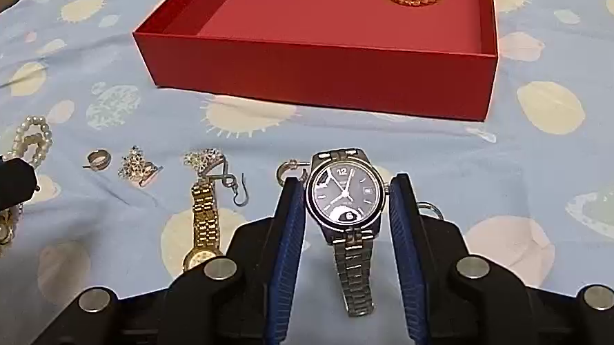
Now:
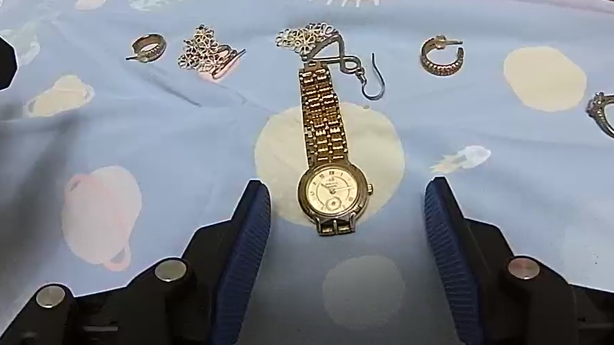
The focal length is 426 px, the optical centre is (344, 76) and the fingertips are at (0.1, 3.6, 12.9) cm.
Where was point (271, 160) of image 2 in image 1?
[170, 244]
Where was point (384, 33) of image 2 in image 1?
[253, 157]
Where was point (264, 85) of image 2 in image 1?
[171, 193]
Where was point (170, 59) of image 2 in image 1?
[112, 170]
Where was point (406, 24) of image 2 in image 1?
[269, 151]
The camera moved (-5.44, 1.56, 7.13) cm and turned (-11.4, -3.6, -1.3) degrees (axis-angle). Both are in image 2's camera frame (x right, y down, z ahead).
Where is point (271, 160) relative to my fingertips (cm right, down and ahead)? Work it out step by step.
In image 1: (170, 244)
Lens distortion: too large to triangulate
Estimated depth ≈ 14.7 cm
Right of the camera = (x - centre x) · depth / focal length = (271 - 344) · 14.7 / 426 = -2.5 cm
Down from the camera = (y - centre y) · depth / focal length = (160 - 76) · 14.7 / 426 = 2.9 cm
From the fingertips = (right, down, depth) - fingertips = (-2.5, 2.9, 14.7) - (0.1, 3.6, 12.9) = (-2.6, -0.7, 1.8) cm
Between the fingers? no
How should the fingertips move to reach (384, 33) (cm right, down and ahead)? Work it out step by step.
In image 1: (253, 157)
Lens distortion: small
Corrected for the turn = (253, 157) rotated by (11.4, 3.6, 1.3) degrees = (281, 69)
Parallax in x = 281 - 384 = -103 px
Pixels from centre = 281 - 344 = -63 px
Depth = (focal length · move right - pixels from centre · move ahead) / parallax = (426 · (-5.44) - (-63) · 7.13) / (-103) = (-2317.44 - (-449.19)) / (-103) = -1868.25 / (-103) = 18.1 cm
Right of the camera = (x - centre x) · depth / focal length = (384 - 344) · 18.1 / 426 = 1.7 cm
Down from the camera = (y - centre y) · depth / focal length = (33 - 76) · 18.1 / 426 = -1.8 cm
From the fingertips = (right, down, depth) - fingertips = (1.7, -1.8, 18.1) - (0.1, 3.6, 12.9) = (1.6, -5.4, 5.2) cm
Between the fingers? no
